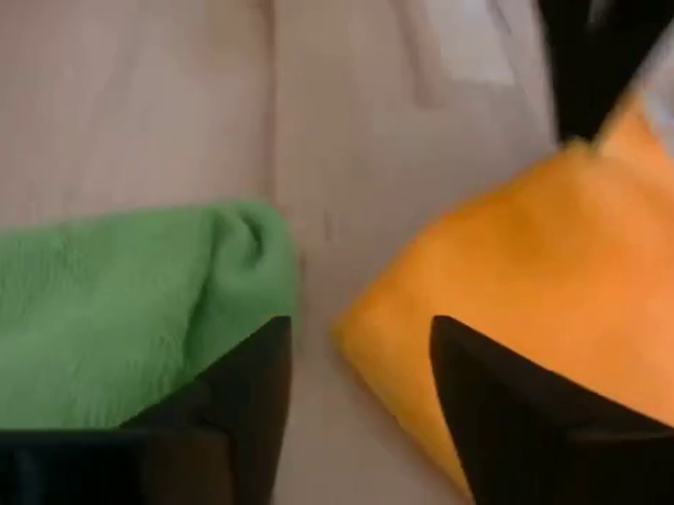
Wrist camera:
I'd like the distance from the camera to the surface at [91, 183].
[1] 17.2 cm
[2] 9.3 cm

1

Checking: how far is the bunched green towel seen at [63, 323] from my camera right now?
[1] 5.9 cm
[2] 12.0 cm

2

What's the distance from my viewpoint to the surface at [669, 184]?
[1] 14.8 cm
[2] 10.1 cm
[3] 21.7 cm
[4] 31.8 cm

3

